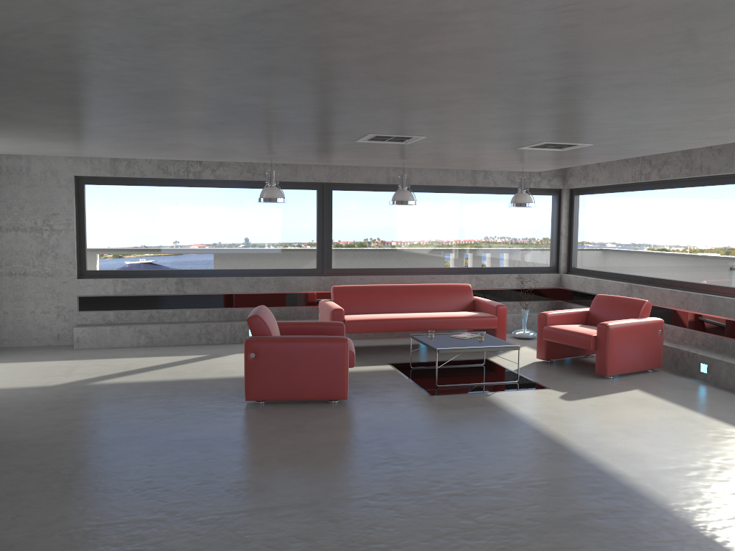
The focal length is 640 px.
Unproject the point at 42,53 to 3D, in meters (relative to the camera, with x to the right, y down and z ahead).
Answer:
(-1.61, -1.10, 3.17)

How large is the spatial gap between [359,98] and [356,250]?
6.25 m

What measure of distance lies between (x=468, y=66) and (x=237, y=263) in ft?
23.5

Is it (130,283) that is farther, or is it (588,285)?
(588,285)

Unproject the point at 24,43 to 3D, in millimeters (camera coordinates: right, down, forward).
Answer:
(-1609, -1090, 2988)

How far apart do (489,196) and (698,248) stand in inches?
140

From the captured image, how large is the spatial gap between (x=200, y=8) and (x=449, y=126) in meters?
3.22

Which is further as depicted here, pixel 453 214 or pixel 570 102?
pixel 453 214

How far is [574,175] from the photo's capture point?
10794 mm

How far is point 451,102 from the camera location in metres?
4.32

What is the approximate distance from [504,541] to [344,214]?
284 inches

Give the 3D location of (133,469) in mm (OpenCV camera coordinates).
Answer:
(-1717, 1422, 4662)

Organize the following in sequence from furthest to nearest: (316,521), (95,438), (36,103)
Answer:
(95,438), (36,103), (316,521)

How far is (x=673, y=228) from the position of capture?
8.80m

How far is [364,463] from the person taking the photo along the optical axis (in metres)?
4.83

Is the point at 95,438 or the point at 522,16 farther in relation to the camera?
the point at 95,438

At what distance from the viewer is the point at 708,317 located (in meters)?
7.95

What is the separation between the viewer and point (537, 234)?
442 inches

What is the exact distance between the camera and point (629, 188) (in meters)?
9.62

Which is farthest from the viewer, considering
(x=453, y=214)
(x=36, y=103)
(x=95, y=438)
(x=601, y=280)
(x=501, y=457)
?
(x=453, y=214)

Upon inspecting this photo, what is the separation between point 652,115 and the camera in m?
4.74

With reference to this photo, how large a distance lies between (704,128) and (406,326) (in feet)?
15.0

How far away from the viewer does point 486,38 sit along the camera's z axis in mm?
2832
